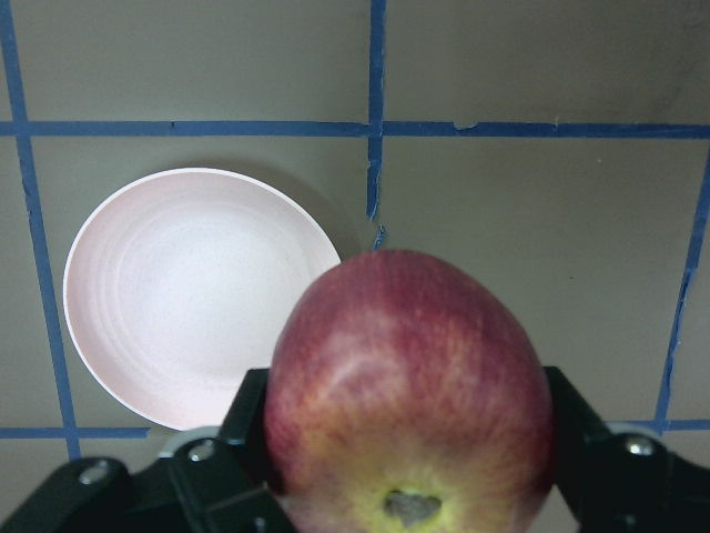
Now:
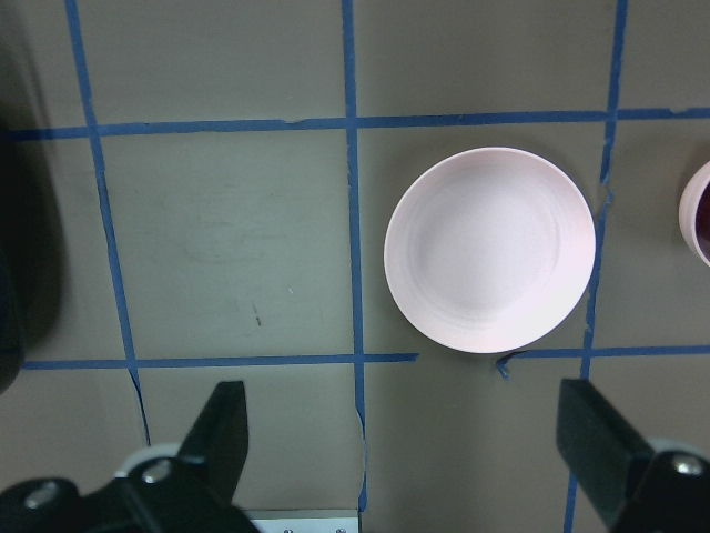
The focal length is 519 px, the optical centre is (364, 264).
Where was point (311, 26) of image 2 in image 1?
out of view
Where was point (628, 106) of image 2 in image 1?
[397, 117]
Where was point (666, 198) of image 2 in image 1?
[456, 240]
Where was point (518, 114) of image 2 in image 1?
[247, 123]
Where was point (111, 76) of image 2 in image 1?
out of view
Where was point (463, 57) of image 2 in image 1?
[162, 41]
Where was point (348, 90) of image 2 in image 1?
[8, 82]
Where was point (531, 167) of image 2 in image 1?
[258, 195]
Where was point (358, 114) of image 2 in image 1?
[30, 118]
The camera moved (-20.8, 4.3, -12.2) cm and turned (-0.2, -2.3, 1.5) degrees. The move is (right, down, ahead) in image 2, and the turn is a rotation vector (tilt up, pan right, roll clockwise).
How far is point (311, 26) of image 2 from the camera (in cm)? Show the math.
Same point in image 1: out of view, so can't triangulate
Depth by eye ≈ 45.2 cm
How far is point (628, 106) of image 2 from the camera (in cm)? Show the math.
Same point in image 1: (397, 117)
Lens distortion: small
With the camera's turn undone = (397, 117) rotated by (0.2, 2.3, -1.5) degrees = (414, 113)
Parallax in x = 414 − 628 = -214 px
Pixels from centre = 414 − 364 = 50 px
Depth = (focal length × move right − pixels from centre × move ahead) ÷ parallax = (519 × (-20.8) − 50 × (-12.2)) ÷ (-214) = (-10795.2 − (-610)) ÷ (-214) = -10185.2 ÷ (-214) = 47.6 cm
